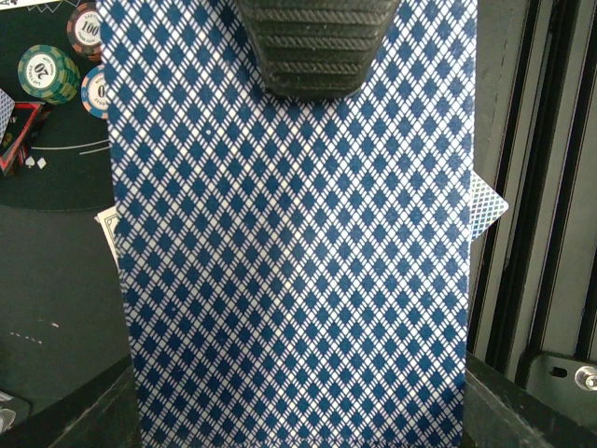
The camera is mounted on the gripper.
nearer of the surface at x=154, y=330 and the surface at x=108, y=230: the surface at x=154, y=330
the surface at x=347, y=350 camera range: 6.7 cm
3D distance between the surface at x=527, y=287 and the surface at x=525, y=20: 18.5 cm
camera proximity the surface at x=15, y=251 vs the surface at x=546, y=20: the surface at x=546, y=20
